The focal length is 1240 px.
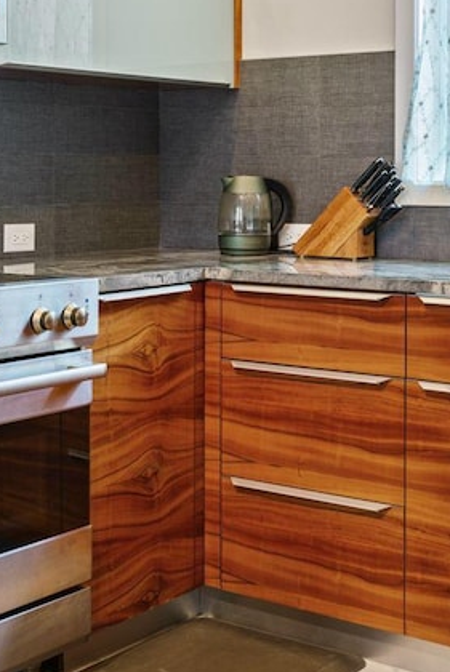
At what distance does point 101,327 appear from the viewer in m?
2.87

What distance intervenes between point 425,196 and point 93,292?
1134mm

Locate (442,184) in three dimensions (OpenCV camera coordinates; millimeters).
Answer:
(595, -416, 3442)

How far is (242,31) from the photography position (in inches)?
148

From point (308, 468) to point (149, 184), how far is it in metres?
1.27

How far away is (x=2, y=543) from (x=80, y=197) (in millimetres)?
1344

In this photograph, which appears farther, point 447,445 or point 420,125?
point 420,125

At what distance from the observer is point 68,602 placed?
281cm

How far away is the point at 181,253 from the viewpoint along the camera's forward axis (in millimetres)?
3719

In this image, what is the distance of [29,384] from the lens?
8.56 ft

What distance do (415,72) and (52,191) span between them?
1085mm

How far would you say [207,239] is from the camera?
3910 mm

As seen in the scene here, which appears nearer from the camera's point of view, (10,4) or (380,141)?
(10,4)

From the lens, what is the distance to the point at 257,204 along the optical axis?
11.7ft

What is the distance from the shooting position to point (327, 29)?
3.60m

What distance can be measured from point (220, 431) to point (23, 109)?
1066 mm

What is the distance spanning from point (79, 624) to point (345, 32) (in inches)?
71.4

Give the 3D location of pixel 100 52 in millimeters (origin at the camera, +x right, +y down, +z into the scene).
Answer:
(-329, -754, 3238)

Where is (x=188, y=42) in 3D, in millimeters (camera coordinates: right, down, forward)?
(-104, -855, 3569)

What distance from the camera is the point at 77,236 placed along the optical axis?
12.1 feet

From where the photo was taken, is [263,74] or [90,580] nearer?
[90,580]
